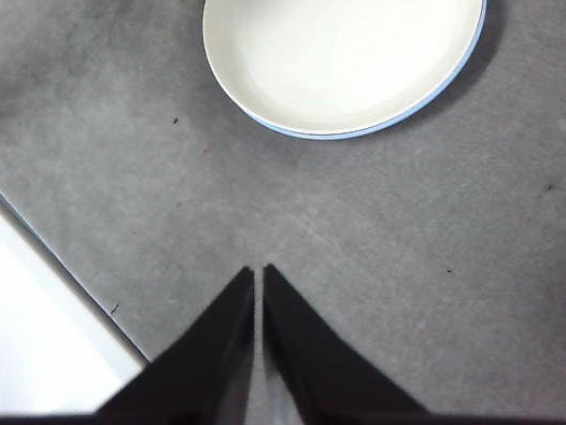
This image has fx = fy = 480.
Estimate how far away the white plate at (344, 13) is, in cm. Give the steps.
Physical size ~ 20.4 cm
Edges: (203, 23), (482, 23)
Size in pixels = 482 - 203 = 279 px
Depth = focal length * physical size / size in pixels = 480 * 20.4 / 279 = 35.1 cm
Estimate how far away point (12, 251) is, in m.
0.429
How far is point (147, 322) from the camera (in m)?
0.363
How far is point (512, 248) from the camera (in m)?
0.292
